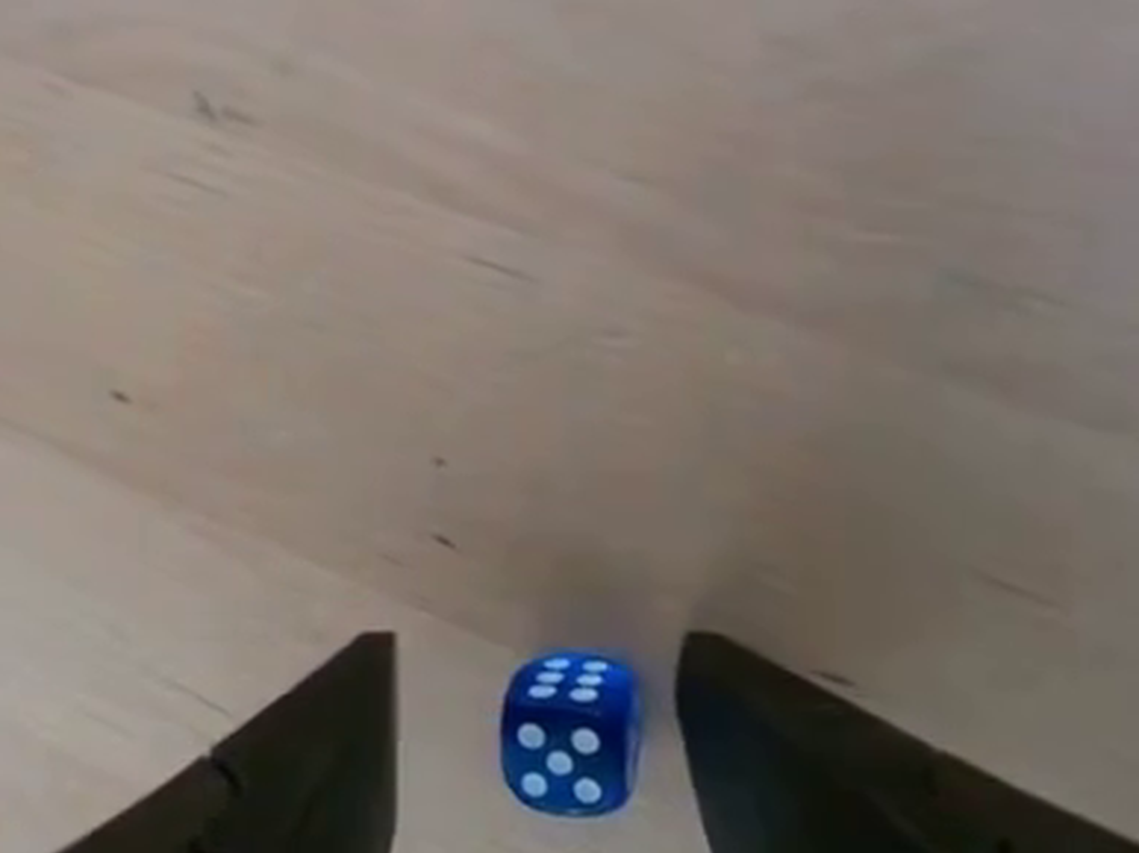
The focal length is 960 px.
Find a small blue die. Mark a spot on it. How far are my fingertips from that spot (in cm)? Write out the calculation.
Where the fingertips would meet: pixel (557, 675), depth: about 10.9 cm
Small blue die: pixel (569, 710), depth: about 9.7 cm
Ahead = object depth - fingertip depth = 9.7 - 10.9 = -1.2 cm
Right of the fingertips: about 0.0 cm
Down from the fingertips: about 0.1 cm
Straight-line distance = sqrt(ahead^2 + right^2 + down^2) = sqrt((-1.2)^2 + 0.0^2 + 0.1^2) = 1.2 cm
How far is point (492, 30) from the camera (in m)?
0.093
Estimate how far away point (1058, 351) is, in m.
0.086
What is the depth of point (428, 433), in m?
0.108
